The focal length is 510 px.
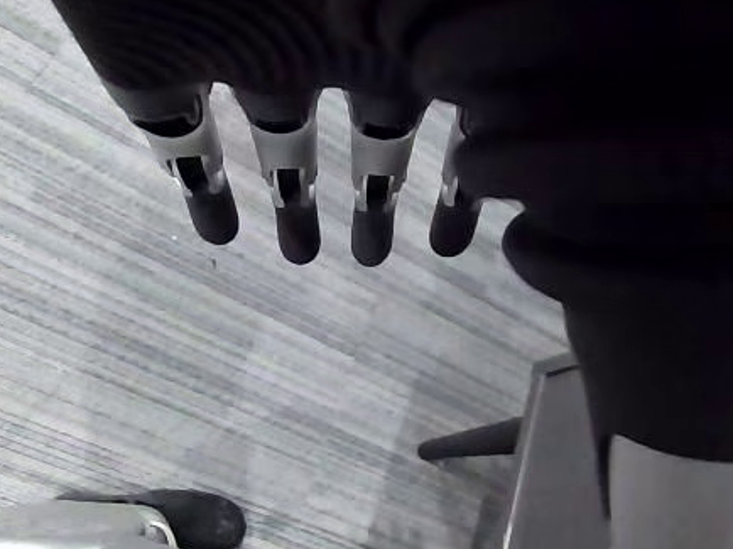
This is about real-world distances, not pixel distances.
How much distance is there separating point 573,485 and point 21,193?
0.623m

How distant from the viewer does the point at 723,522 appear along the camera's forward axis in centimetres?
5.8

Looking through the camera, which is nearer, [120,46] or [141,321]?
[120,46]

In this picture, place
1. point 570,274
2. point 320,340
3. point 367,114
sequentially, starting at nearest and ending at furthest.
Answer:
point 570,274
point 367,114
point 320,340

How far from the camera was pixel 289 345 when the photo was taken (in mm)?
639

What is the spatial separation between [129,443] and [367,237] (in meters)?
0.488

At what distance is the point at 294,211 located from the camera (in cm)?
16.4

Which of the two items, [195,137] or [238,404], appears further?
[238,404]

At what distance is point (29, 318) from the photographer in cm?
54.7

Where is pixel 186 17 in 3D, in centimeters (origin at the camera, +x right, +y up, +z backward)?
(-2.3, 3.2, -6.9)

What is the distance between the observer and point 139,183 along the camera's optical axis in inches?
25.03

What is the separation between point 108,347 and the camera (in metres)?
0.564

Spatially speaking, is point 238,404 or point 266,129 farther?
point 238,404

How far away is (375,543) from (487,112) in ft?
2.136

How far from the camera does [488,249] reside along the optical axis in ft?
2.656

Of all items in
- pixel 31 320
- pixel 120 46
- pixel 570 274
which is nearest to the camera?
pixel 570 274

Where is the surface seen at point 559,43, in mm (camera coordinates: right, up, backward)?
(16, 19, -43)

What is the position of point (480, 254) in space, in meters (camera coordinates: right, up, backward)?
(0.182, 0.031, -0.800)

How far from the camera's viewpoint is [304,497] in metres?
0.587

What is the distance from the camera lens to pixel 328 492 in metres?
0.599

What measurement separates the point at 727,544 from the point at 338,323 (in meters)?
0.620

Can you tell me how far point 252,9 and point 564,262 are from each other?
0.160 feet

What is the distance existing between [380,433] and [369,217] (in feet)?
1.753
